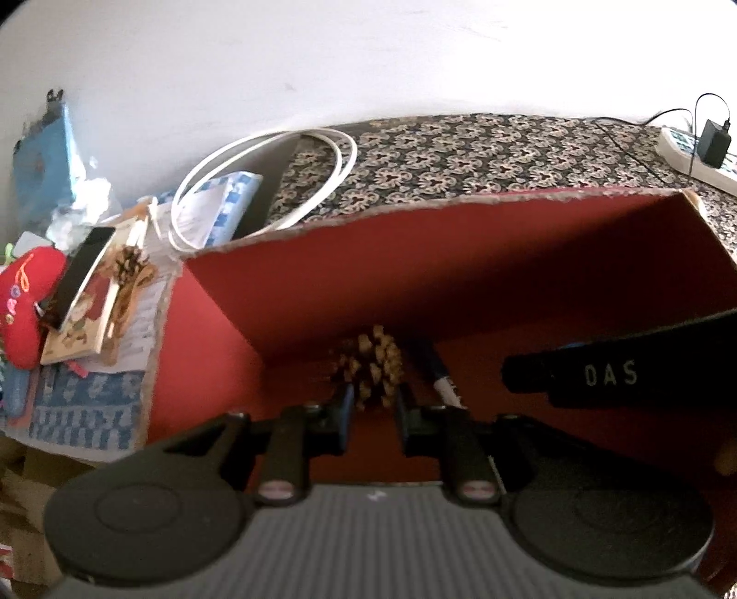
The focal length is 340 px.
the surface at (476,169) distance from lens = 13.9 in
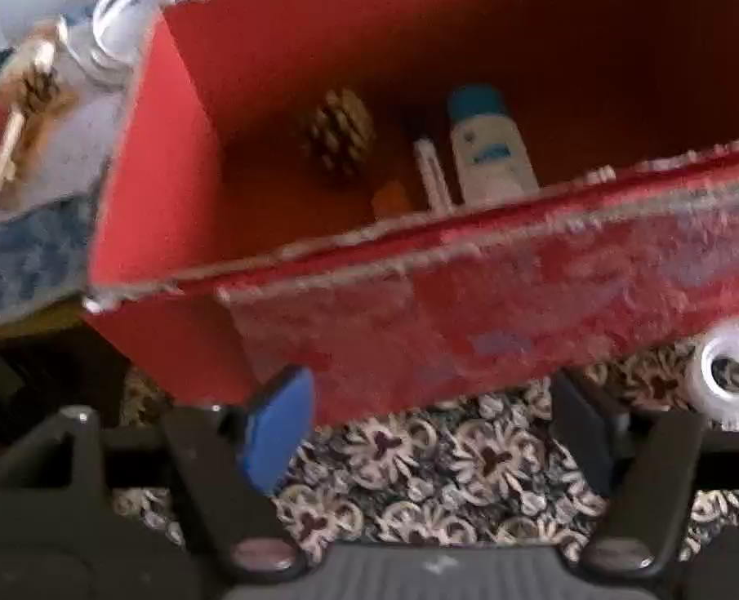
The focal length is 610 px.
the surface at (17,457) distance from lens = 3.1 in
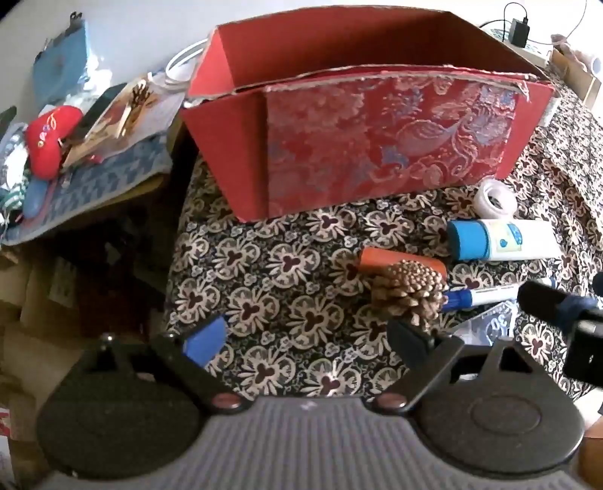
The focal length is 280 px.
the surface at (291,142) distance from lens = 6.7 in
